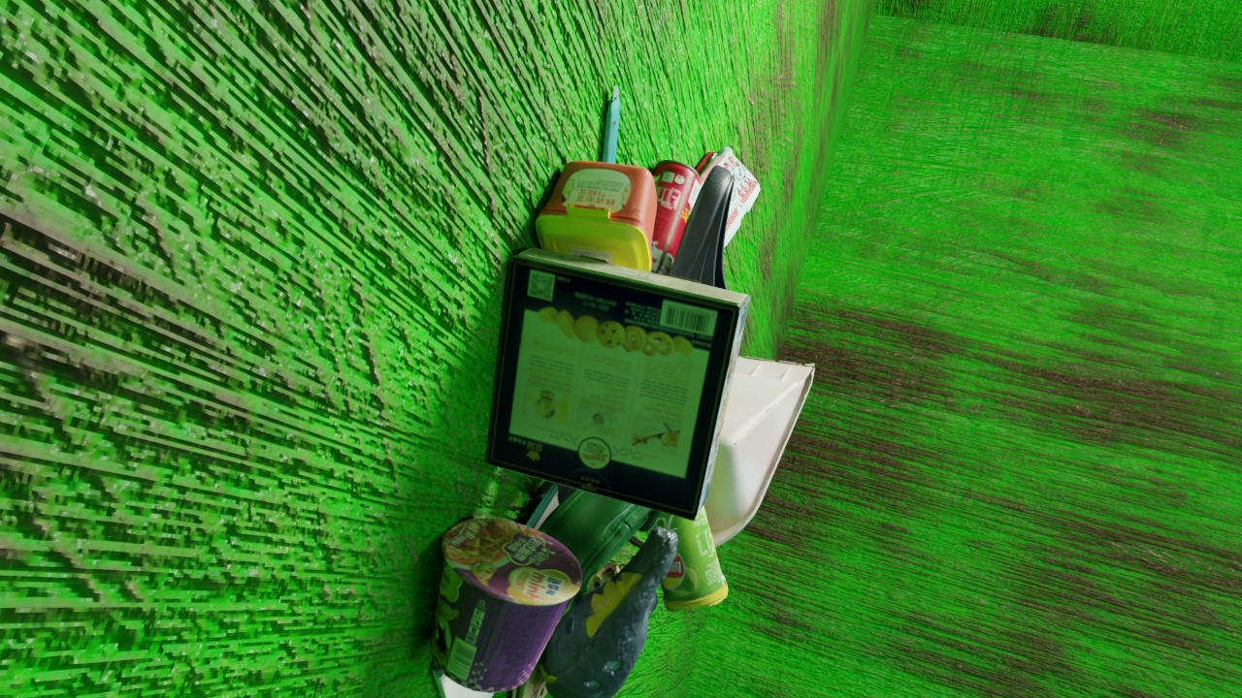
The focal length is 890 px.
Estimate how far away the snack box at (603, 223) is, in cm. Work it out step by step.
Opposite edges: (536, 216), (655, 216)
Actual size ≈ 9.7 cm
Apparent size = 655 − 536 = 119 px
Distance from the camera = focal length × actual size / apparent size = 890 × 9.7 / 119 = 72.5 cm
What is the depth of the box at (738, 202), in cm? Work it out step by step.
Opposite edges: (696, 165), (745, 215)
Actual size ≈ 9.1 cm
Apparent size = √((745 − 696)² + (215 − 165)²) = 70 px
Distance from the camera = focal length × actual size / apparent size = 890 × 9.1 / 70 = 115.7 cm
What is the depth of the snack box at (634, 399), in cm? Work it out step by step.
Opposite edges: (496, 358), (724, 406)
Actual size ≈ 18.3 cm
Apparent size = √((724 − 496)² + (406 − 358)²) = 233 px
Distance from the camera = focal length × actual size / apparent size = 890 × 18.3 / 233 = 69.9 cm
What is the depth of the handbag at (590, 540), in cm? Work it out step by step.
Opposite edges: (654, 510), (582, 590)
Actual size ≈ 10.3 cm
Apparent size = √((654 − 582)² + (590 − 510)²) = 108 px
Distance from the camera = focal length × actual size / apparent size = 890 × 10.3 / 108 = 84.9 cm
